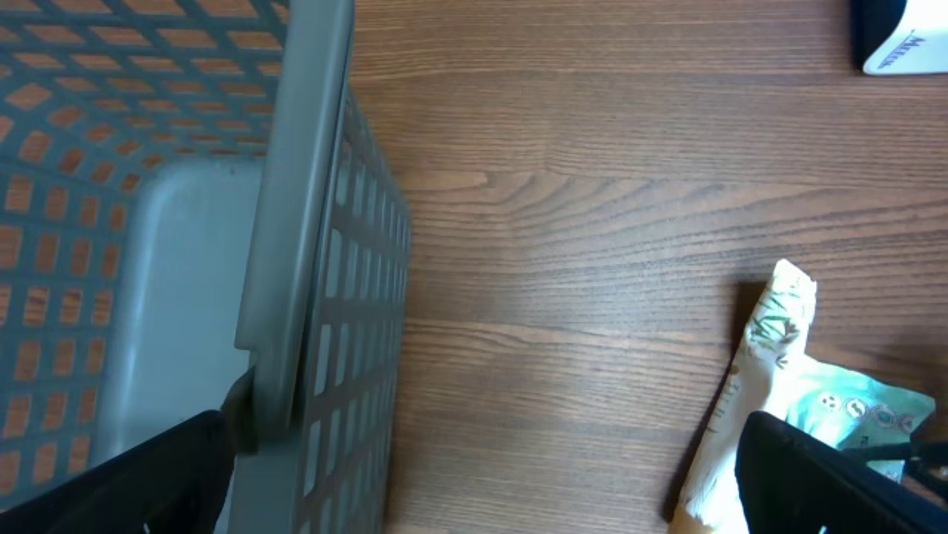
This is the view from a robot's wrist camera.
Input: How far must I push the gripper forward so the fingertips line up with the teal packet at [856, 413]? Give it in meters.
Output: ~0.174 m
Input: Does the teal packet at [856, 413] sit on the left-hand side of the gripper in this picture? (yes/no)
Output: no
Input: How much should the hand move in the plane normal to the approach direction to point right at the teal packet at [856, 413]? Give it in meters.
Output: right 0.255 m; down 0.155 m
